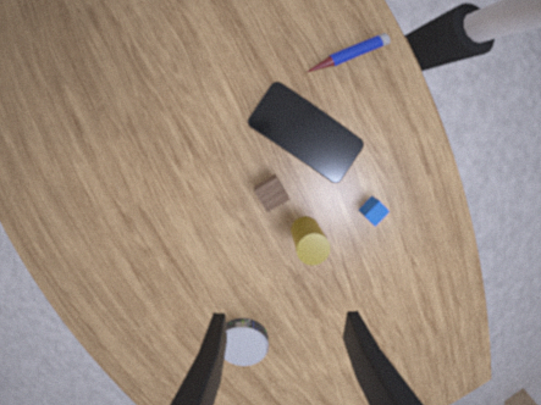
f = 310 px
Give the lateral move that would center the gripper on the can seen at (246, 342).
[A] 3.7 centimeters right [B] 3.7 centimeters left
[B]
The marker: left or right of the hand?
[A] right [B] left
[A]
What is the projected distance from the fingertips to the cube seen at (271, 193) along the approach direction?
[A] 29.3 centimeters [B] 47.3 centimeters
[A]
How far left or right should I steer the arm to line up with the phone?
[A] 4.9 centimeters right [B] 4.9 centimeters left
[A]
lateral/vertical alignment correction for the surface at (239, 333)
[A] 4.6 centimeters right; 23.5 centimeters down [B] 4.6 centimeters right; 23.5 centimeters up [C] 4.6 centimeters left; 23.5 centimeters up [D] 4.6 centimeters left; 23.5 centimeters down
[D]
